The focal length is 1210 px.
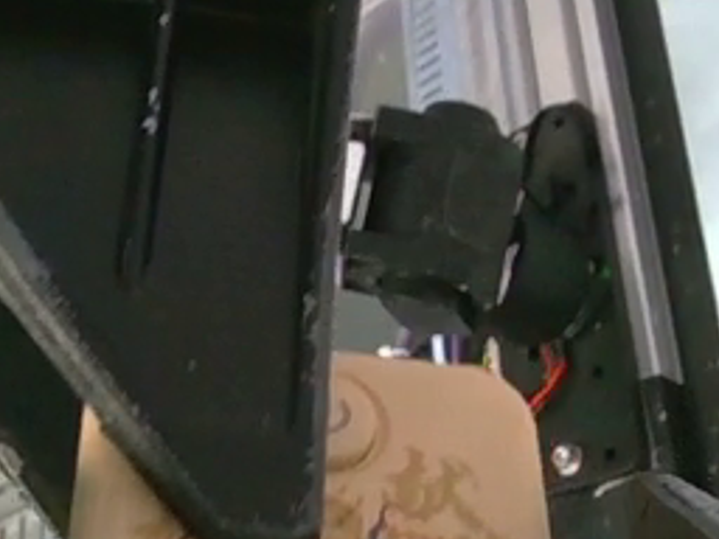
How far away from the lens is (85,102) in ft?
0.506

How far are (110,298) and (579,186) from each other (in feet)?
1.582

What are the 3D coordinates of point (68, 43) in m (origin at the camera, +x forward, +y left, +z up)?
(0.159, 0.038, 0.029)

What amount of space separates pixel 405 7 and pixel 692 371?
12.92 inches

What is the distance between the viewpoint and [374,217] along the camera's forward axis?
500mm

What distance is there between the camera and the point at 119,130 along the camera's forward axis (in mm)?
153

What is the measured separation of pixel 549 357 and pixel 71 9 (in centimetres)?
44.2

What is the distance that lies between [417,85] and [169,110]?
0.587 meters

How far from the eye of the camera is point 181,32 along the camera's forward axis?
0.163 metres

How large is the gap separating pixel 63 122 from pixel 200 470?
0.165 feet

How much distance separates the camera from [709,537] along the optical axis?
11.6 cm

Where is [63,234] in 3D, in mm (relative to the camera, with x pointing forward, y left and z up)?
(144, 36, 4)

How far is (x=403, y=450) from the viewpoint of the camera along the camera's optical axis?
0.469 feet

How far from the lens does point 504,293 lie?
1.785ft

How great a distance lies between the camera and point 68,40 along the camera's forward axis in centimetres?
15.9

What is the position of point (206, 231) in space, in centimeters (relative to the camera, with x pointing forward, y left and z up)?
(14.8, 1.9, 0.5)

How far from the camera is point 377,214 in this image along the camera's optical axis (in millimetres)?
499
